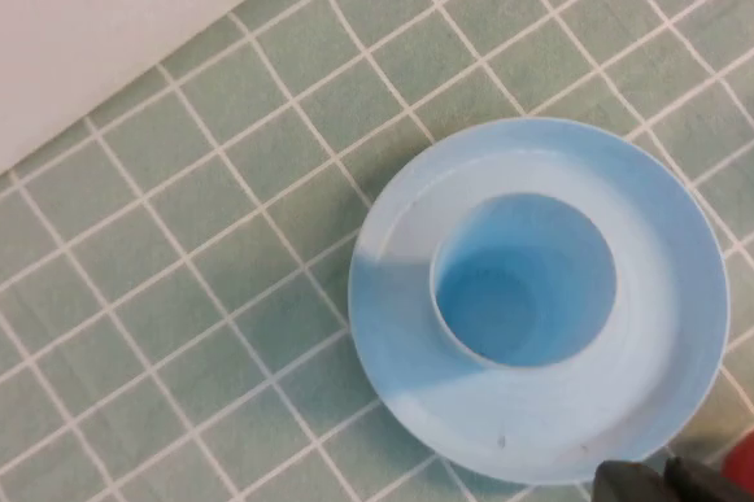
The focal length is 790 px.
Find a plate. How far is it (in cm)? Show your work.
Pixel: (405, 326)
Edge pixels: (348, 301), (728, 301)
Size in the image = 728 - 348 = 380 px
Physical size ≈ 19.8 cm
Depth = focal length × physical size / size in the image = 790 × 19.8 / 380 = 41.2 cm
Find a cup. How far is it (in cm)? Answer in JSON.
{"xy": [523, 280], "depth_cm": 42.1}
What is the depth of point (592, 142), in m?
0.436
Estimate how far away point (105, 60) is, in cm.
39.5
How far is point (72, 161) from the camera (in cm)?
44.2
